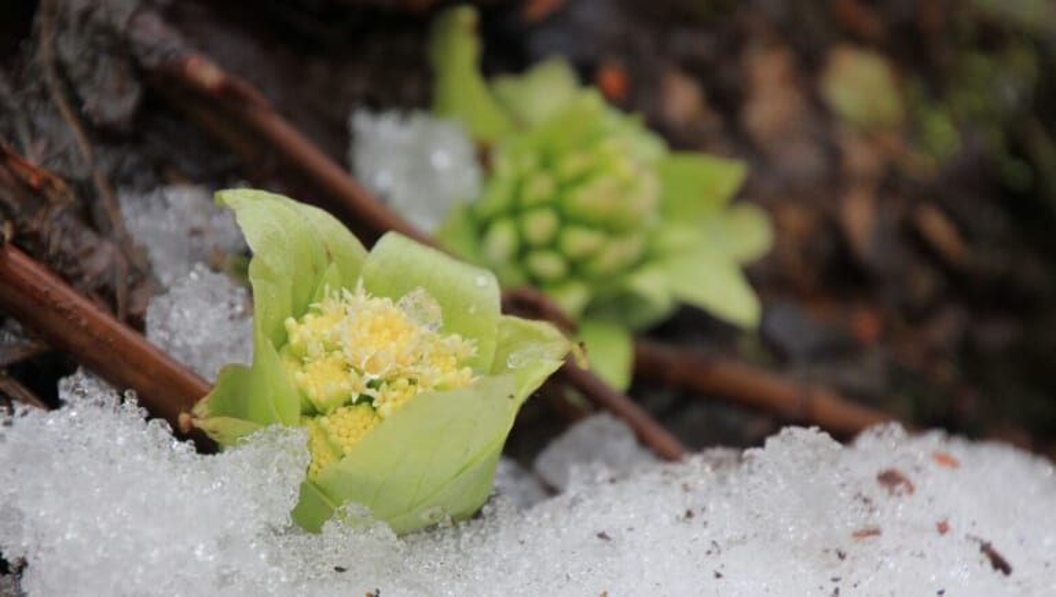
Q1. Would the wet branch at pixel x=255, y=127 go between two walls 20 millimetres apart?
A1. Yes.

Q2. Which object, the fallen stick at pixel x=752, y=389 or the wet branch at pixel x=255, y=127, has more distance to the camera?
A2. The fallen stick.

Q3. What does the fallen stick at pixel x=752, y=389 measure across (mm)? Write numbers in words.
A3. Seven millimetres.

